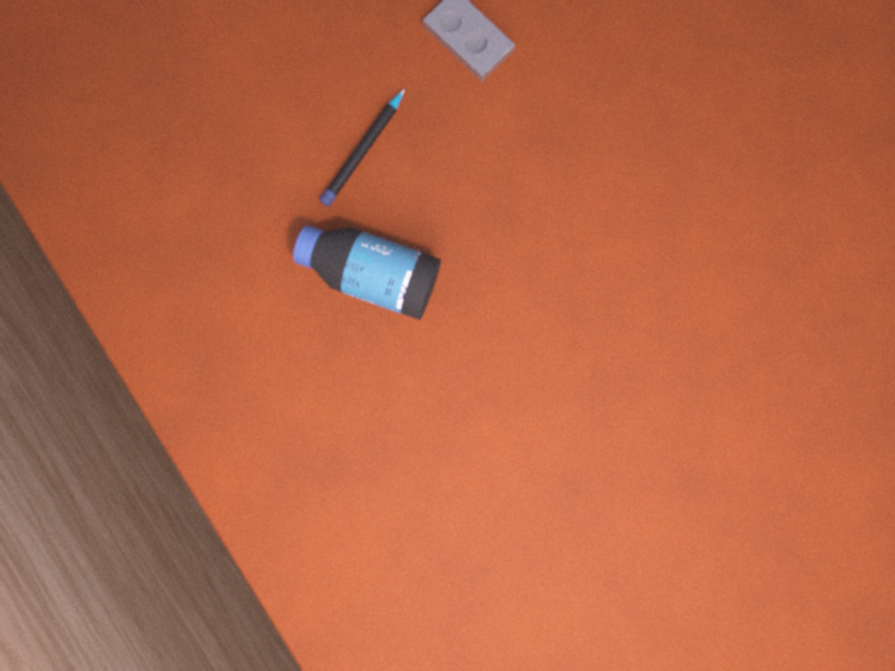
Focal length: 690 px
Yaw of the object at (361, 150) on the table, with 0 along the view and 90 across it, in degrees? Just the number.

34

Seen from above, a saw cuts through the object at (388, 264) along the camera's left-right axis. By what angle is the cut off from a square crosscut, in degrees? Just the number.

70

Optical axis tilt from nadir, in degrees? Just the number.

6

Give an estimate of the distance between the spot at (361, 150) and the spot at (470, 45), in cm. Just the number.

13

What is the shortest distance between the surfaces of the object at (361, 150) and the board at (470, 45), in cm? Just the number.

5

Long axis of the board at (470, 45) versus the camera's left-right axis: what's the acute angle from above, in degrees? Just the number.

45

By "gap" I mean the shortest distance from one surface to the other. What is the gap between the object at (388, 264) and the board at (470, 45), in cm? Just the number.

16

